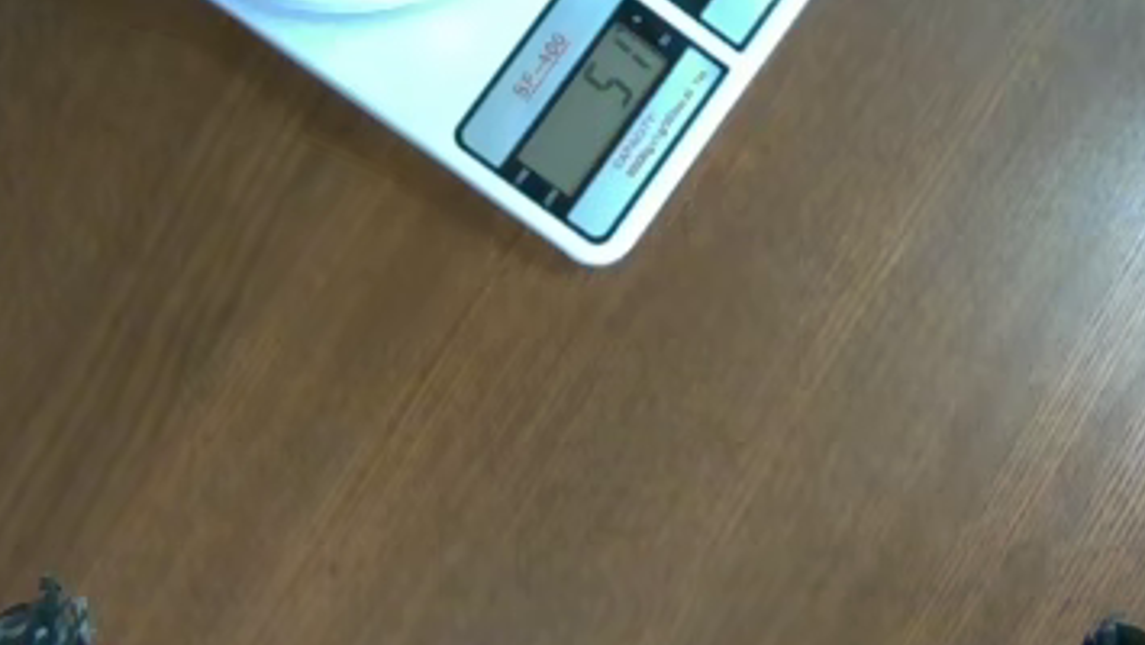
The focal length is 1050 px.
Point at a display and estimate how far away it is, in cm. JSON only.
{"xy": [617, 75], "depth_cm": 31.6}
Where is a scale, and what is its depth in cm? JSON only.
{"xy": [546, 24], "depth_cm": 31.3}
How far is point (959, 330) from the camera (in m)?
0.329
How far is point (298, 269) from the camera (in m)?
0.329
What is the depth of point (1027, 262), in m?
0.331
